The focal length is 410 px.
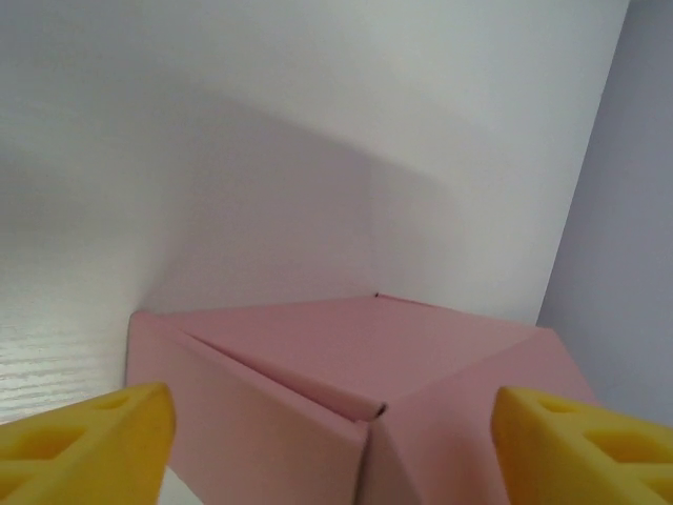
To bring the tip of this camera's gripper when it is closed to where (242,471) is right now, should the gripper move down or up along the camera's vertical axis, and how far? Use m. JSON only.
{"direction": "down", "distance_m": 0.021}

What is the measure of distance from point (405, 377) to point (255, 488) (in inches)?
1.81

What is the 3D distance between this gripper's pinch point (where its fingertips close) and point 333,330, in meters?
0.058

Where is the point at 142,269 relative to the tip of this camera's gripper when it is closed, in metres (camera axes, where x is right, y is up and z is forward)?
(-0.067, 0.029, 0.048)

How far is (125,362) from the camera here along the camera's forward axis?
141mm

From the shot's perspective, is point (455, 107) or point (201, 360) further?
point (455, 107)

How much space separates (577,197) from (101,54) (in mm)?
692

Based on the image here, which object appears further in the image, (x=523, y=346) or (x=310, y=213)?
(x=310, y=213)

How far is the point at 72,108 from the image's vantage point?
11.4 centimetres

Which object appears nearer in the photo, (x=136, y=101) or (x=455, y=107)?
(x=136, y=101)

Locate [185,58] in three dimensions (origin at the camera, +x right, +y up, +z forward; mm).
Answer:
(-48, 64, 135)

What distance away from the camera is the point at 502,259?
43.9cm

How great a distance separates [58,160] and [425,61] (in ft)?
0.657

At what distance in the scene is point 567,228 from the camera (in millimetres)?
647

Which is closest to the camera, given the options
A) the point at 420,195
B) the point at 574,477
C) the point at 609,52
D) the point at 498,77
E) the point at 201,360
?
the point at 574,477

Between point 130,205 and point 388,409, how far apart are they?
10.3 centimetres

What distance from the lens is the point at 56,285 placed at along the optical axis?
0.121 meters

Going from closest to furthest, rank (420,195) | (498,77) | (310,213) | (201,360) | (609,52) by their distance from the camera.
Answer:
(201,360)
(310,213)
(420,195)
(498,77)
(609,52)

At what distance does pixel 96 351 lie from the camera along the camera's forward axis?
0.133m

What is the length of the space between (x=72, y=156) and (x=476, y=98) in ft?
0.894

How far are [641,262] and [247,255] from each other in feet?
2.072

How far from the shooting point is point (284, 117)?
172 mm

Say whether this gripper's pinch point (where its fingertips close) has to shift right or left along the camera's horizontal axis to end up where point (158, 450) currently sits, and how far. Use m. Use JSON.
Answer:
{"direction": "left", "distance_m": 0.039}

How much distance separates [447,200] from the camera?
0.307 metres

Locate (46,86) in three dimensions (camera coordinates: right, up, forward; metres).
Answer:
(-0.076, 0.044, 0.109)

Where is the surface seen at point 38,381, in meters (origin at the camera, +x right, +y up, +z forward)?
(-0.088, -0.038, 0.122)

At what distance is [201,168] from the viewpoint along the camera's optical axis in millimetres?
149
